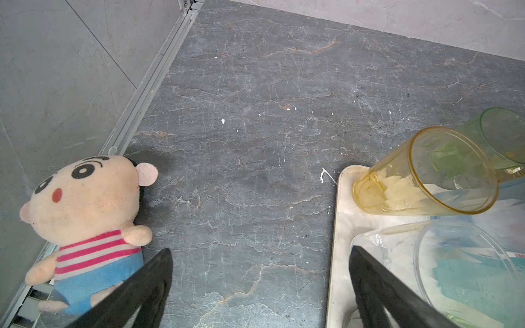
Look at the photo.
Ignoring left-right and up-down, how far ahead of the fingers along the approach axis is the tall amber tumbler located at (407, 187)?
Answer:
Something like 0.09 m.
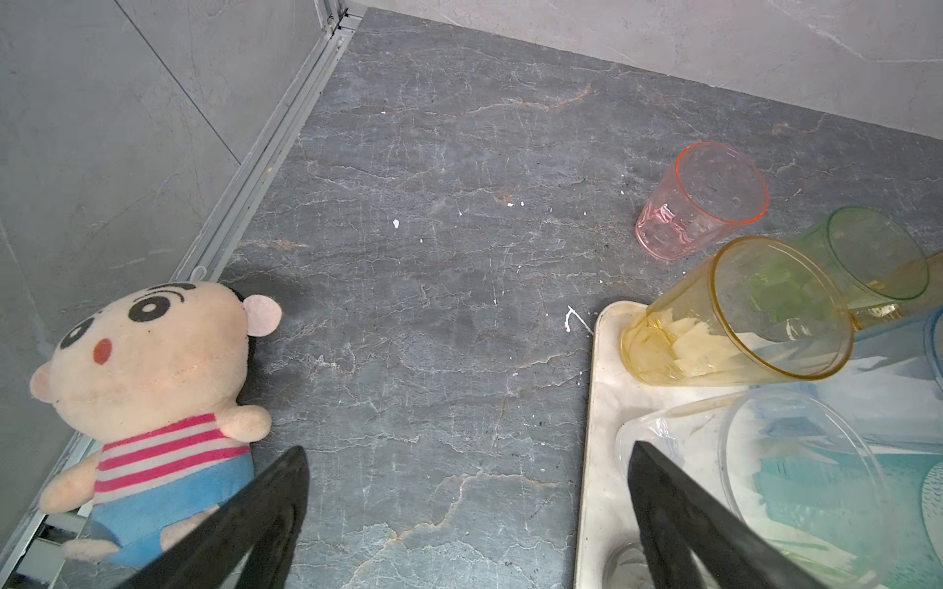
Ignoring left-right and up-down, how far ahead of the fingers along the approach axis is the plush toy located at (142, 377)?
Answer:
Something like 0.10 m.
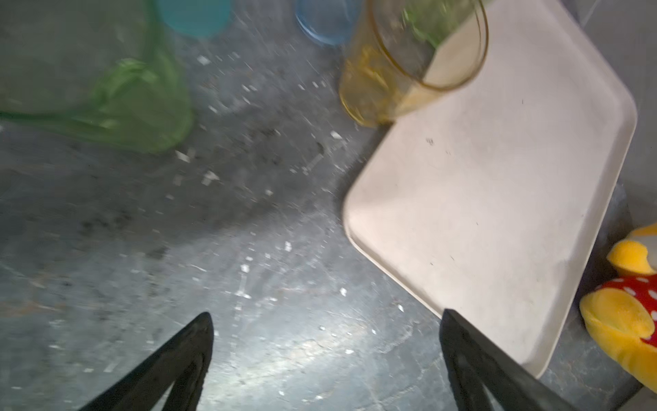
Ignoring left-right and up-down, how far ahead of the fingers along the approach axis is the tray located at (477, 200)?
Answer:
Something like 0.15 m.
